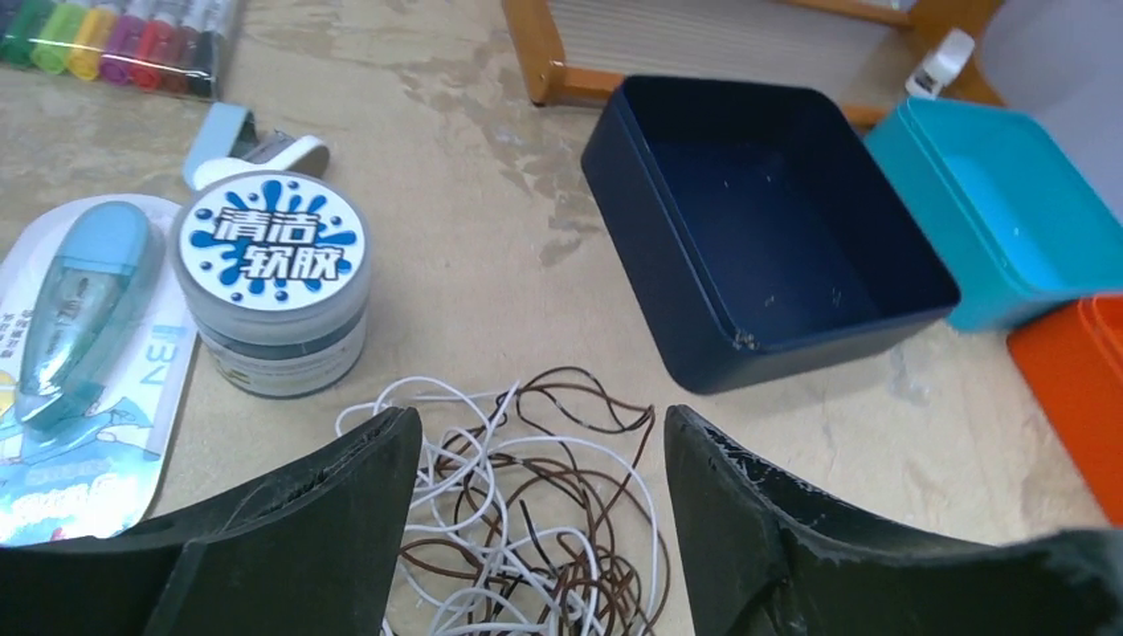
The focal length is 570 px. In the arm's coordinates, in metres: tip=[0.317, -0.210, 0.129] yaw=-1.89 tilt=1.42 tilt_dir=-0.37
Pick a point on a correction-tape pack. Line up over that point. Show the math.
Correction-tape pack: at (96, 321)
Spot straight below the gripper: (465, 521)
Gap right in the image: about -0.149 m
Gap up in the image: about 0.057 m
Image right, in the arm's axes = (cos(yaw), sin(yaw)) = (cos(-1.89), sin(-1.89)) = (-0.314, -0.949)
Image up, in the arm's axes = (-sin(yaw), cos(yaw)) = (0.949, -0.314)
Move = gap right * image right + gap up * image up = -0.149 * (-0.314, -0.949) + 0.057 * (0.949, -0.314) = (0.101, 0.124) m
Target = tip + move = (0.317, -0.210) + (0.101, 0.124) = (0.418, -0.086) m
Distance to move = sqrt(0.101^2 + 0.124^2) = 0.160 m
Lined up before moving (within 0.02 m)? 0.160 >= 0.02, so no
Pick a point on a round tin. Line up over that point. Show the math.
Round tin: at (270, 244)
Spot straight below the gripper: (465, 521)
Gap right in the image: about -0.087 m
Gap up in the image: about 0.070 m
Image right, in the arm's axes = (cos(yaw), sin(yaw)) = (cos(-1.89), sin(-1.89)) = (-0.314, -0.949)
Image up, in the arm's axes = (-sin(yaw), cos(yaw)) = (0.949, -0.314)
Move = gap right * image right + gap up * image up = -0.087 * (-0.314, -0.949) + 0.070 * (0.949, -0.314) = (0.094, 0.061) m
Target = tip + move = (0.317, -0.210) + (0.094, 0.061) = (0.411, -0.149) m
Distance to move = sqrt(0.094^2 + 0.061^2) = 0.112 m
Lined up before moving (within 0.02 m)? 0.112 >= 0.02, so no
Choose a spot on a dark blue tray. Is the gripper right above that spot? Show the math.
Dark blue tray: at (789, 277)
Spot straight below the gripper: (465, 521)
Gap right in the image: about 0.201 m
Gap up in the image: about 0.174 m
Image right, in the arm's axes = (cos(yaw), sin(yaw)) = (cos(-1.89), sin(-1.89)) = (-0.314, -0.949)
Image up, in the arm's axes = (-sin(yaw), cos(yaw)) = (0.949, -0.314)
Move = gap right * image right + gap up * image up = 0.201 * (-0.314, -0.949) + 0.174 * (0.949, -0.314) = (0.102, -0.245) m
Target = tip + move = (0.317, -0.210) + (0.102, -0.245) = (0.419, -0.455) m
Distance to move = sqrt(0.102^2 + (-0.245)^2) = 0.265 m
Lined up (within 0.02 m)? 0.265 >= 0.02, so no
